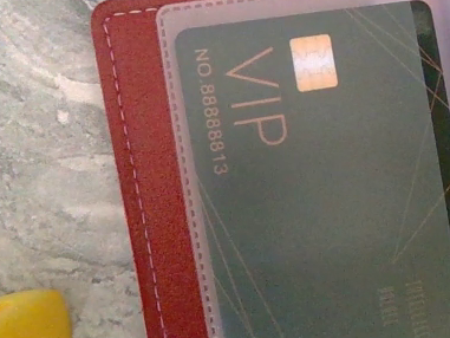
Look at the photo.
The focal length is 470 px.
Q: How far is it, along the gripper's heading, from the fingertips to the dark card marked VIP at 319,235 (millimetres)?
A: The dark card marked VIP at 319,235 is 7 millimetres ahead.
